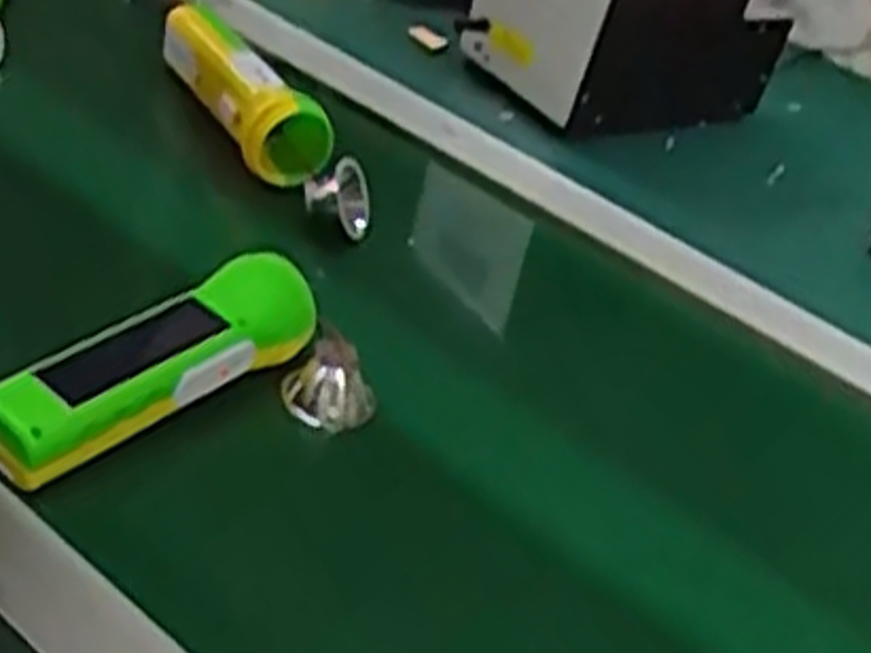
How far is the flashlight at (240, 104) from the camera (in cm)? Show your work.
Edge pixels: (166, 16), (322, 172)
True size: about 13.2 cm
Apparent size = sqrt((322 - 166)^2 + (172 - 16)^2) = 221 px
Focal length: about 1390 px
Distance = focal length * true size / apparent size = 1390 * 13.2 / 221 = 83.0 cm
